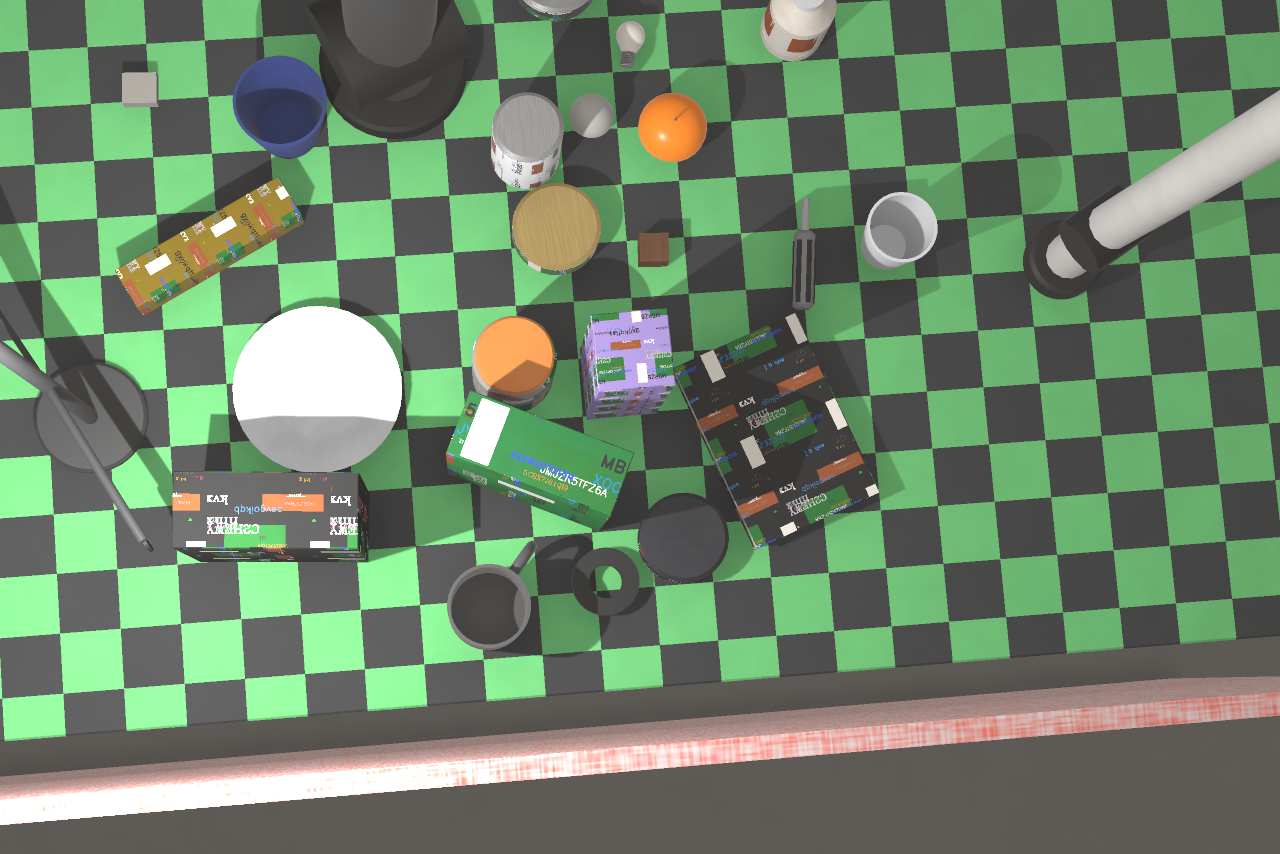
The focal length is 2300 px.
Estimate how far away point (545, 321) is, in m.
2.224
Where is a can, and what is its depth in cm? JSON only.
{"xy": [683, 538], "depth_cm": 217.4}
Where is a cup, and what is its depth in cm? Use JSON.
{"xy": [898, 231], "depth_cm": 225.5}
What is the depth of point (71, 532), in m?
2.168
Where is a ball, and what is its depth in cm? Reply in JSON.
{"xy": [591, 115], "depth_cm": 220.7}
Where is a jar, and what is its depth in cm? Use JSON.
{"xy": [514, 362], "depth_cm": 209.0}
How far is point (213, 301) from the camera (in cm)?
220.2
